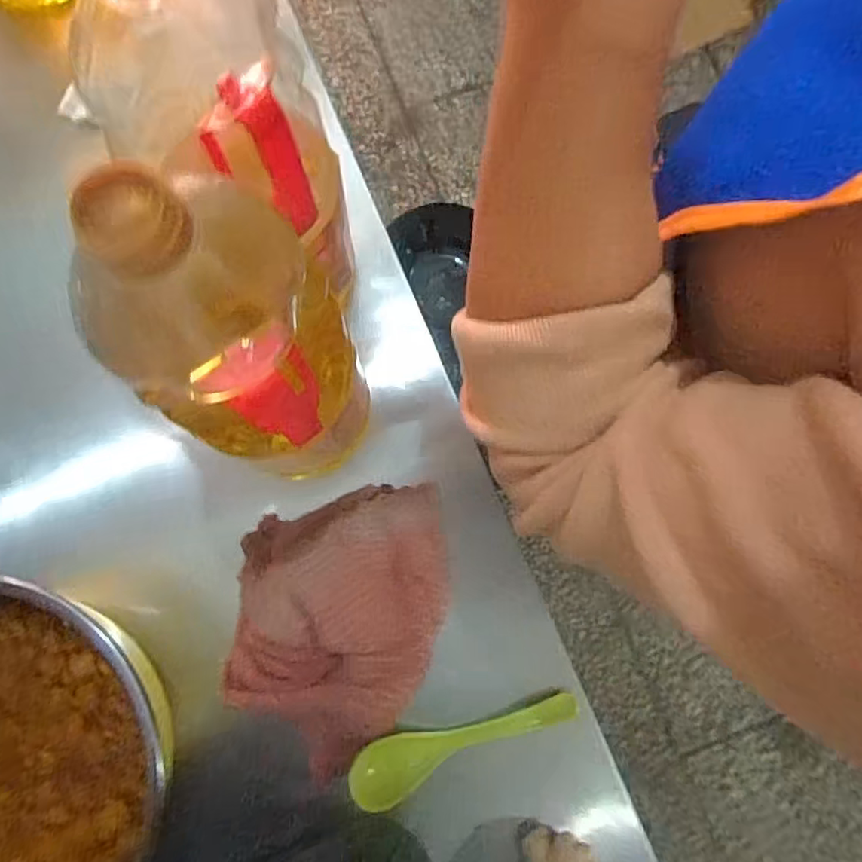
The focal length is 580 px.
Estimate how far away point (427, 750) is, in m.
0.39
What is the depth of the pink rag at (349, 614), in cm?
41.3
